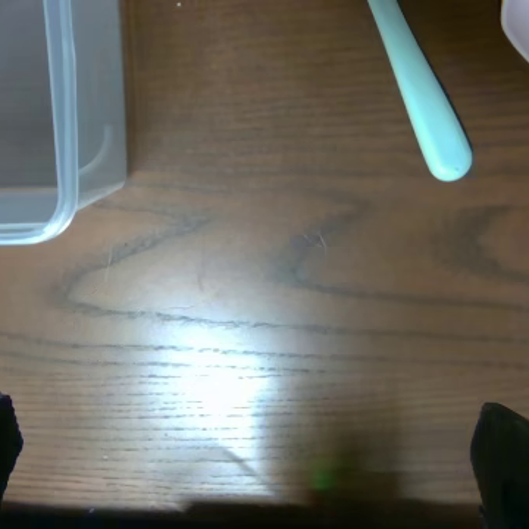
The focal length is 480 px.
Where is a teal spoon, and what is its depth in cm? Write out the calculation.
Location: (437, 125)
Edges: (402, 94), (437, 80)
Apparent size = √((437 − 402)² + (94 − 80)²) = 38 px
Physical size ≈ 1.8 cm
Depth = focal length × physical size ÷ apparent size = 480 × 1.8 ÷ 38 = 22.7 cm
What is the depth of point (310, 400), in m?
0.288
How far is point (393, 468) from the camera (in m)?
0.294
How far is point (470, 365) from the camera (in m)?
0.272
